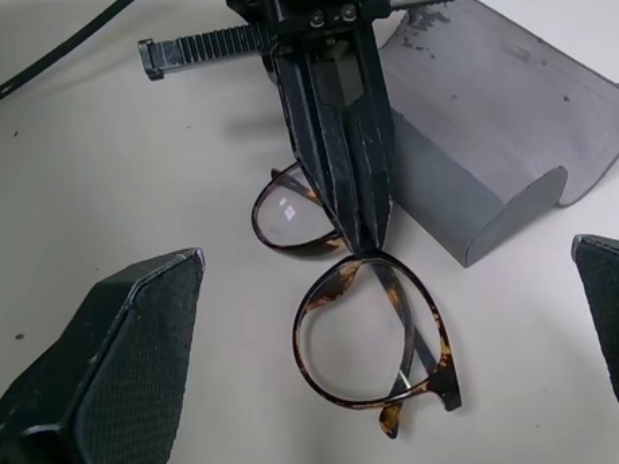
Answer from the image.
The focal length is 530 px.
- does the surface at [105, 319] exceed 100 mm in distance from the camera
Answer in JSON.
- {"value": false}
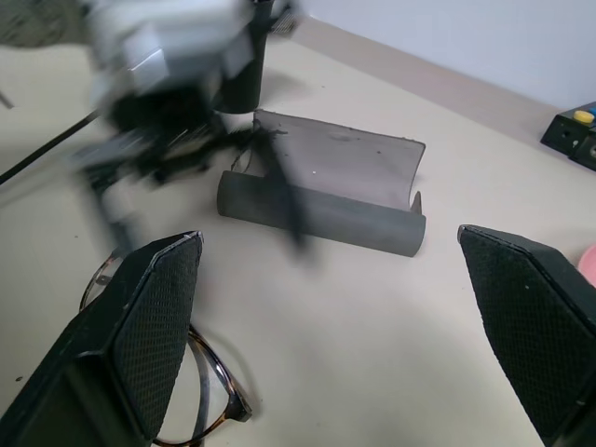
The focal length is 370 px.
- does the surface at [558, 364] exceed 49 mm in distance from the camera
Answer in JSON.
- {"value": true}
